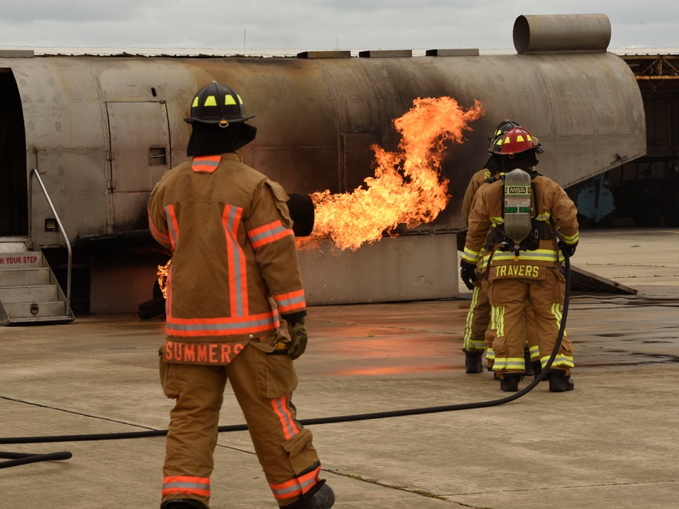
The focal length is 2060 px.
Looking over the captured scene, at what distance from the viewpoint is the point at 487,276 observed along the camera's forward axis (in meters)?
16.5

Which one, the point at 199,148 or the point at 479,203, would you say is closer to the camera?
the point at 199,148

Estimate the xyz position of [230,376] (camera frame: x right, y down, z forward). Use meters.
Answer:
(-0.49, 0.55, 9.32)

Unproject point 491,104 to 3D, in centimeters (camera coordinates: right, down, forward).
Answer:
(236, -232, 3182)

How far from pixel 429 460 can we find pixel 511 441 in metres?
1.05

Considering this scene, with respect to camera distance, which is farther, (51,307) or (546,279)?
(51,307)

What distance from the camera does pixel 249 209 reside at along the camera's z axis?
30.6 ft

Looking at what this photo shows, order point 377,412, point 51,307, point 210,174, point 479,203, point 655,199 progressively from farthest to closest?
1. point 655,199
2. point 51,307
3. point 479,203
4. point 377,412
5. point 210,174

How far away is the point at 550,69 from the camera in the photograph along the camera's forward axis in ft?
108

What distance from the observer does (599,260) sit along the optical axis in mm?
49715

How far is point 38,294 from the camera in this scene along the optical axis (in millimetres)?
27019

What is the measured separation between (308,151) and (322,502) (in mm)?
21178

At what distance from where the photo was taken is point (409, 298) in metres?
31.8

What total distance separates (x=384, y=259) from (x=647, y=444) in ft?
62.9

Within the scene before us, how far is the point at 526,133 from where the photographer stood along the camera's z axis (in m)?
16.7

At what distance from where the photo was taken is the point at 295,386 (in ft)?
30.7

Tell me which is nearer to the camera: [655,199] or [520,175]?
[520,175]

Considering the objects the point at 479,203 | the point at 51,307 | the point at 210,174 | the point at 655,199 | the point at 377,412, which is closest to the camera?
the point at 210,174

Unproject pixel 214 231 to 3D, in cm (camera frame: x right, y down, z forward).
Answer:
(-57, -11, 935)

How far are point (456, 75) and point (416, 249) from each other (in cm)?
279

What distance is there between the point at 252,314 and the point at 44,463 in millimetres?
2791

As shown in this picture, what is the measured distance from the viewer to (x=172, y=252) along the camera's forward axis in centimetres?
975

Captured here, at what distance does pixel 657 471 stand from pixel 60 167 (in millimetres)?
17989
